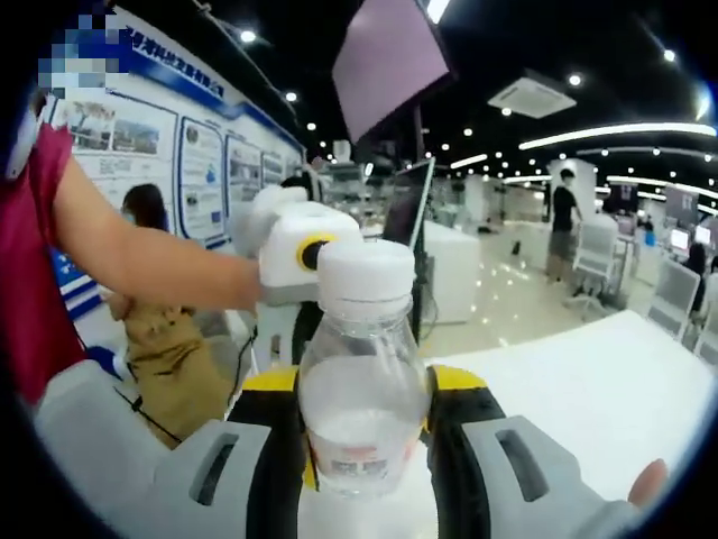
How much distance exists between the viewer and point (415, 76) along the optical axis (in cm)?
33.2

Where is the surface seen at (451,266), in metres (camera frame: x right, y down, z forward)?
(0.696, 0.014, 1.802)

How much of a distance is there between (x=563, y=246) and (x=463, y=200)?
9.564 feet

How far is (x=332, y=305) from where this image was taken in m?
0.075

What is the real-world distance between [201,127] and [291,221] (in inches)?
90.78

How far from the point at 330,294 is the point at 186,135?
2191 mm

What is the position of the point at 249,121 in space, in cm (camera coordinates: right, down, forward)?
(-148.0, -185.5, 242.6)

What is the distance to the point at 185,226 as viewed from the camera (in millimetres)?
1515

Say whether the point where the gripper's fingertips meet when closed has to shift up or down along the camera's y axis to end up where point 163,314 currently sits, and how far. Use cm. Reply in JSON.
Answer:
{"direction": "down", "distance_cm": 13.3}

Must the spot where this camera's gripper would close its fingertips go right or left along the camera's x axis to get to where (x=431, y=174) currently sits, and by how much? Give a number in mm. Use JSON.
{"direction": "right", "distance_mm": 120}

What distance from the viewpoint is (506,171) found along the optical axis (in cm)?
454.5

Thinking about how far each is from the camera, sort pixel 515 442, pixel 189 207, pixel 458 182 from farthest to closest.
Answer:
pixel 458 182, pixel 189 207, pixel 515 442

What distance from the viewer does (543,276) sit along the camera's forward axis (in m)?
3.036

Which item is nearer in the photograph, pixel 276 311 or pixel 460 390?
pixel 460 390

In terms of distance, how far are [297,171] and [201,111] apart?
136.79 inches

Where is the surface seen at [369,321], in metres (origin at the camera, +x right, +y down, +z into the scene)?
(0.002, 0.018, 0.073)

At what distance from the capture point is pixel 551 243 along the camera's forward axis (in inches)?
102.47

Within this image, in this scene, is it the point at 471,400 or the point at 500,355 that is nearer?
the point at 471,400

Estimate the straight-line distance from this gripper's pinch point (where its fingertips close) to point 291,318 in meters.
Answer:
0.073

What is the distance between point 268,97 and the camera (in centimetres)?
268.9

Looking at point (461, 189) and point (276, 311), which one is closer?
point (276, 311)

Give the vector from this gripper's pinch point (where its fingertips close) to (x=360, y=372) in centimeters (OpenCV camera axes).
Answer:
(-1.2, -1.9, -5.2)

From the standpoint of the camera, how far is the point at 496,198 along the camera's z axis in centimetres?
480.7

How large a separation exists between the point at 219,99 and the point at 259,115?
1118 mm

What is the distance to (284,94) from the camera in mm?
2734

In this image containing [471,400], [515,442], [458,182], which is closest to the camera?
[515,442]

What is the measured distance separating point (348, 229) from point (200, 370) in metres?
0.826
